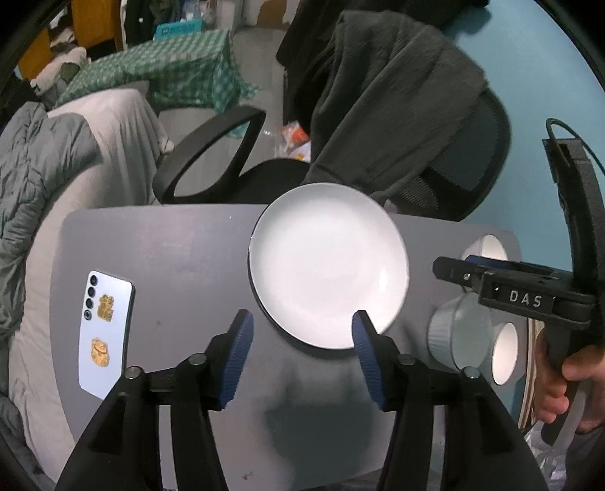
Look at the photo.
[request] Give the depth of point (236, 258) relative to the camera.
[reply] 250 mm
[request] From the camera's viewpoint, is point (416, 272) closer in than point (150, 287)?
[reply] no
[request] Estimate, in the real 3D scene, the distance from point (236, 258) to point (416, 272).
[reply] 241 mm
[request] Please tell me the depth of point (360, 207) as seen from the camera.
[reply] 256 mm
